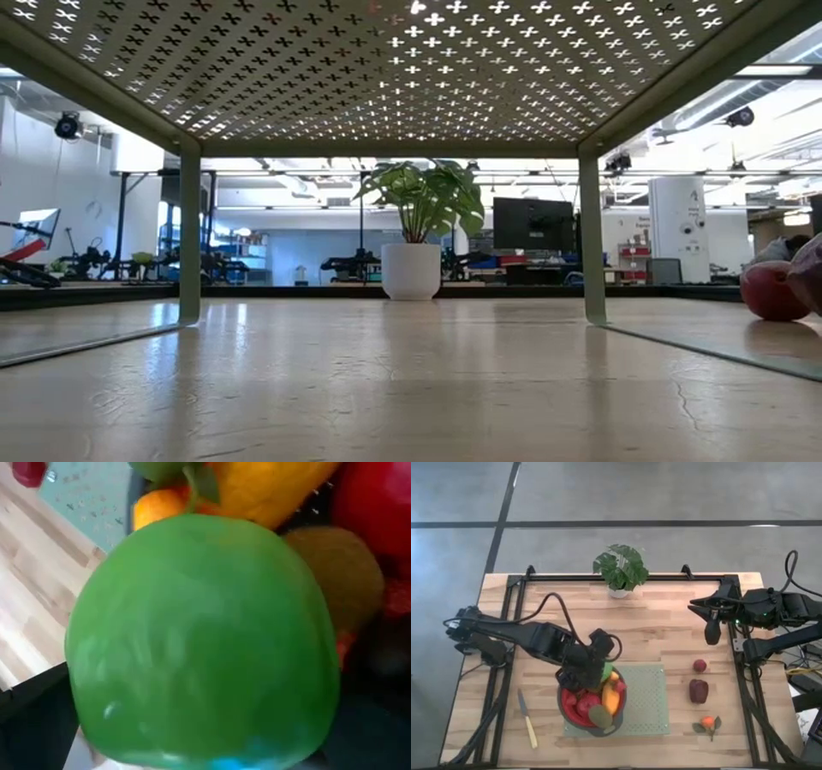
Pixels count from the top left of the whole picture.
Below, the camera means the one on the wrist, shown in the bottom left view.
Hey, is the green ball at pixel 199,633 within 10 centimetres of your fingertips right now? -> Yes.
